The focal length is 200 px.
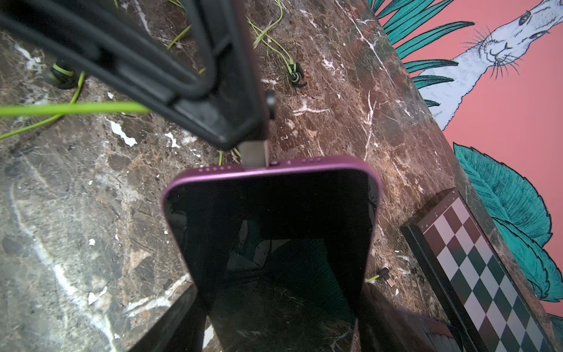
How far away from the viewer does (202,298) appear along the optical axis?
0.255ft

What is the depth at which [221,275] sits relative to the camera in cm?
7.5

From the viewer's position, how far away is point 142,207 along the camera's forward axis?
182mm

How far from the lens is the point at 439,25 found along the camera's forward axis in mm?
428

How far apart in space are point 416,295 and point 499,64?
433 mm

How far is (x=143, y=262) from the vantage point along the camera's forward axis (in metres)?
0.170

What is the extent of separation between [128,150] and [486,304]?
484mm

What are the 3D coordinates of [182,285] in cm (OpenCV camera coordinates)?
(-8.6, 8.6, 17.5)

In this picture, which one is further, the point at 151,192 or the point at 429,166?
the point at 429,166

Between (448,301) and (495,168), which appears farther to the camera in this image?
(495,168)

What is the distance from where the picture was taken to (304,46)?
1.135ft

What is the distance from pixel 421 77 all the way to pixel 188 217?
2.003ft

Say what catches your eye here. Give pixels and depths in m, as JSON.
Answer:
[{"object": "plug", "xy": [254, 154], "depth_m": 0.055}]

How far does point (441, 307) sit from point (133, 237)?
0.396 metres

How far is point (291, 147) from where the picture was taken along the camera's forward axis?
267 millimetres

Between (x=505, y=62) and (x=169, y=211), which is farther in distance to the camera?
(x=505, y=62)

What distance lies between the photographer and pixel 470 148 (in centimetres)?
43.7

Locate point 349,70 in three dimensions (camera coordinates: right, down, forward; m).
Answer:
(0.135, -0.196, 0.376)
